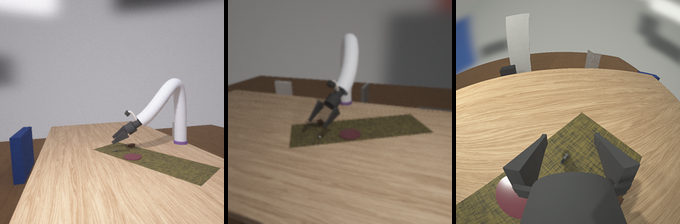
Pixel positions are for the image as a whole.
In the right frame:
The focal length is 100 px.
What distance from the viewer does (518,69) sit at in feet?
4.509

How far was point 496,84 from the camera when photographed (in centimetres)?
38.7

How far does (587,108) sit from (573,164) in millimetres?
181

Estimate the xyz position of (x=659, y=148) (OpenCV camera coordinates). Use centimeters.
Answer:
(30.1, 12.3, 22.6)

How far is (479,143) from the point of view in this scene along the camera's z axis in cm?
19.8

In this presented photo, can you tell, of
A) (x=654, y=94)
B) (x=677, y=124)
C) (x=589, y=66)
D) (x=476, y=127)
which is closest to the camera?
(x=476, y=127)

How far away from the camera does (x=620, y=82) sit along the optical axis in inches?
19.07

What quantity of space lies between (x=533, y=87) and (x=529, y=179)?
1.161 feet

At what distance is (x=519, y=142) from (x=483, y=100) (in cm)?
26.2

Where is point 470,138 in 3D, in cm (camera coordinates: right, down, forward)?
(-29.1, 8.0, 19.9)

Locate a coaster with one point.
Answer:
[509, 199]

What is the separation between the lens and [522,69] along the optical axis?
55.19 inches

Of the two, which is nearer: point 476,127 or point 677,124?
point 476,127

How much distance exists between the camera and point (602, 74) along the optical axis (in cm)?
51.7

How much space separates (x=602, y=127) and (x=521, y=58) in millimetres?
1515

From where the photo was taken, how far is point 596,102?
13.75 inches

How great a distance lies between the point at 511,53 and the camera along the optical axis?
1153mm

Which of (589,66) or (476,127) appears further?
(589,66)

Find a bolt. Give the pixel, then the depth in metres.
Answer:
(564, 158), 0.202 metres
